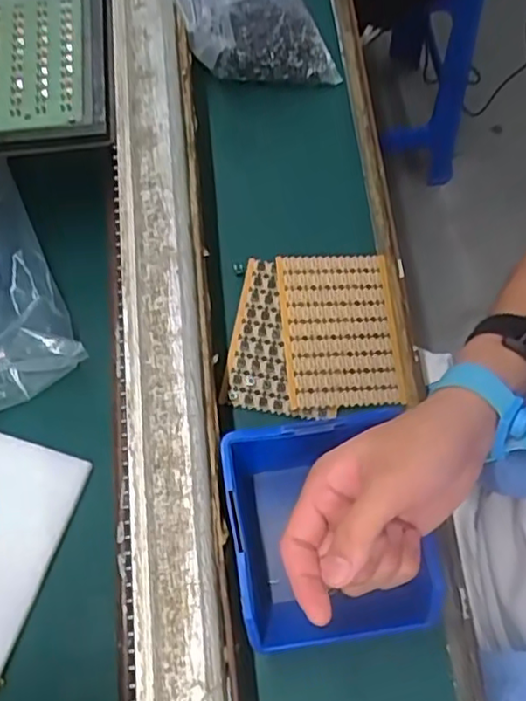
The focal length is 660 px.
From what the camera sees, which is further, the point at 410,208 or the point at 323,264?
the point at 410,208

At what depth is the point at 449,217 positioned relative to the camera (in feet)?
4.644

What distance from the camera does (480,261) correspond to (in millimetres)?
1442

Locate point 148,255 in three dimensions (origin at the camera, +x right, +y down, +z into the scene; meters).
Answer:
(-0.078, -0.063, 0.458)

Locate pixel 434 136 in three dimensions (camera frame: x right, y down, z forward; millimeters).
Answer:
(315, -386, 1250)

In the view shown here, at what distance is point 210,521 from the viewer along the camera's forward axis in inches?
15.40

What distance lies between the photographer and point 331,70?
611mm

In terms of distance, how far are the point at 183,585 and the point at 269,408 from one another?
15.4 cm

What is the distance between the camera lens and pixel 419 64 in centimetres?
148.8

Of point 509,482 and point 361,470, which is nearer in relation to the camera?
point 361,470

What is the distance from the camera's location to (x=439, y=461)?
1.085ft

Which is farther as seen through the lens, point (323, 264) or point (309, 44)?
point (309, 44)

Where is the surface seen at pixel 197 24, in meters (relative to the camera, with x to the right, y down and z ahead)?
(-0.052, -0.259, 0.557)

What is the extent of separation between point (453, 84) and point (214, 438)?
99.7 cm

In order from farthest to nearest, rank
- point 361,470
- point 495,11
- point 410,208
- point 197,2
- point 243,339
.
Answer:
point 410,208 > point 495,11 > point 197,2 > point 243,339 > point 361,470

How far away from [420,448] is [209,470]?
0.137 metres

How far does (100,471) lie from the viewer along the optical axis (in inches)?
20.49

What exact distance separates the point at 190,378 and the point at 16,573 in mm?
213

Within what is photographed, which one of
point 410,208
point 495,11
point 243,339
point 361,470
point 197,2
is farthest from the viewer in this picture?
point 410,208

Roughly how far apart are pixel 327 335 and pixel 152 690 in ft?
0.895

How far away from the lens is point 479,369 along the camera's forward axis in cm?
37.6

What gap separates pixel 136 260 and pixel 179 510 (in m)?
0.175

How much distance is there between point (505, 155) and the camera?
141.4cm
